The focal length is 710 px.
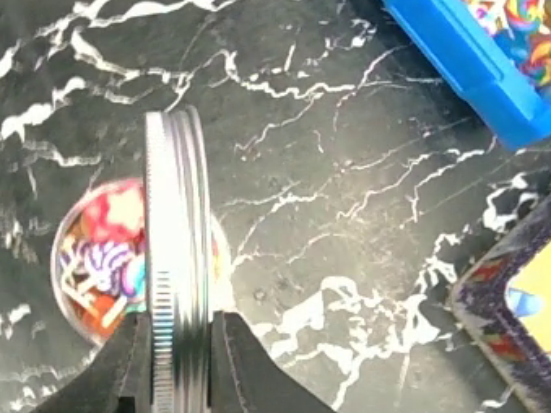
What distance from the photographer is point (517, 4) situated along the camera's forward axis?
430 millimetres

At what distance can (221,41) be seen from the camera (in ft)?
1.350

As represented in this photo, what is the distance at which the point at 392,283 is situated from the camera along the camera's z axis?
0.417 m

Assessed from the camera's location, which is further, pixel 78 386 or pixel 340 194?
pixel 340 194

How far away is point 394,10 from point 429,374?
0.686 ft

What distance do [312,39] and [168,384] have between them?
0.325 metres

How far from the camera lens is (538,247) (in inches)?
15.16

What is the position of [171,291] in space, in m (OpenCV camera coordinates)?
(-0.020, 0.017, 0.135)

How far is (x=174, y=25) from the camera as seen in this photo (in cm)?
40.5

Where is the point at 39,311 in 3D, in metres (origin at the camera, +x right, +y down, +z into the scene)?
(-0.124, 0.055, 0.358)

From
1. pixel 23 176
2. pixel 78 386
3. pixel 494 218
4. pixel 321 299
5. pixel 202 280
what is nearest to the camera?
pixel 78 386

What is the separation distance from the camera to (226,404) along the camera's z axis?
0.303 feet

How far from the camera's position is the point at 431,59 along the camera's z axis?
41.9cm

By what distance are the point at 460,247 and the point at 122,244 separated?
0.680ft

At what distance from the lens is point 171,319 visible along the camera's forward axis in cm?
13.4

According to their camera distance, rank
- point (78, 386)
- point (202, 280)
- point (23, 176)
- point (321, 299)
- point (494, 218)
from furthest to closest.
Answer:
point (494, 218), point (321, 299), point (23, 176), point (202, 280), point (78, 386)

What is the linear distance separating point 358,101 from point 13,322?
0.234m

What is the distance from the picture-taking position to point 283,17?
42.5 cm

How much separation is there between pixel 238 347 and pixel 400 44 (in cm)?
35.8

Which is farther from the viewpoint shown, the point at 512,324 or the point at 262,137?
the point at 262,137

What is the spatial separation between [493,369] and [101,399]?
0.374 meters

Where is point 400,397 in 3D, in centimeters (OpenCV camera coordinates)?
(7.0, 10.9, 40.7)

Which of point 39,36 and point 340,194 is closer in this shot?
point 39,36
